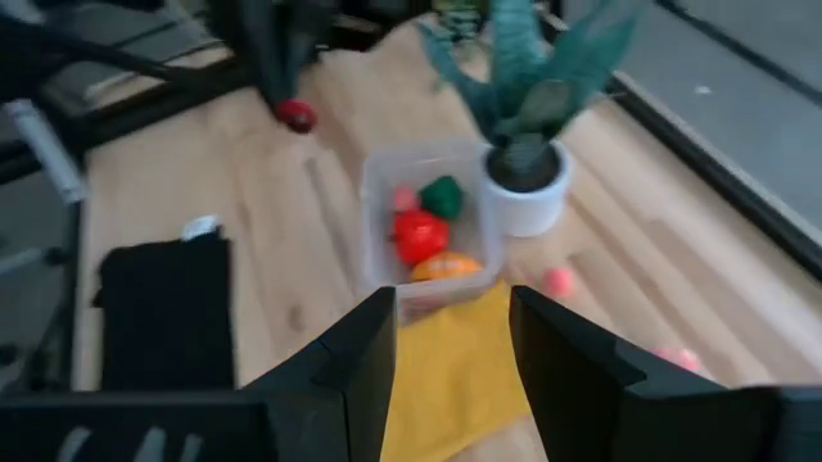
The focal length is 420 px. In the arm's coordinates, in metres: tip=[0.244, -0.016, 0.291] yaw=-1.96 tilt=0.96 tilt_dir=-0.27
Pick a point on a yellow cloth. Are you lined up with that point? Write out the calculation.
Yellow cloth: at (457, 393)
Where the gripper would land, going straight down: (493, 447)
Offset right in the picture: about -0.028 m
Offset up in the picture: about 0.045 m
Picture right, in the arm's axes = (cos(yaw), sin(yaw)) = (cos(-1.96), sin(-1.96)) = (-0.379, -0.925)
Picture up, in the arm's axes = (-sin(yaw), cos(yaw)) = (0.925, -0.379)
Move = offset right * picture right + offset up * picture up = -0.028 * (-0.379, -0.925) + 0.045 * (0.925, -0.379) = (0.052, 0.009) m
Target = tip + move = (0.244, -0.016) + (0.052, 0.009) = (0.296, -0.007) m
Distance to move = sqrt(0.052^2 + 0.009^2) = 0.053 m
Lined up (within 0.02 m)? 0.053 >= 0.02, so no
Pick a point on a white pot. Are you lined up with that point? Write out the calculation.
White pot: at (529, 211)
Where the gripper would land, going straight down: (493, 447)
Offset right in the picture: about 0.057 m
Offset up in the picture: about 0.206 m
Picture right, in the arm's axes = (cos(yaw), sin(yaw)) = (cos(-1.96), sin(-1.96)) = (-0.379, -0.925)
Picture up, in the arm's axes = (-sin(yaw), cos(yaw)) = (0.925, -0.379)
Move = offset right * picture right + offset up * picture up = 0.057 * (-0.379, -0.925) + 0.206 * (0.925, -0.379) = (0.169, -0.131) m
Target = tip + move = (0.244, -0.016) + (0.169, -0.131) = (0.413, -0.147) m
Distance to move = sqrt(0.169^2 + (-0.131)^2) = 0.214 m
Lined up (within 0.02 m)? 0.214 >= 0.02, so no
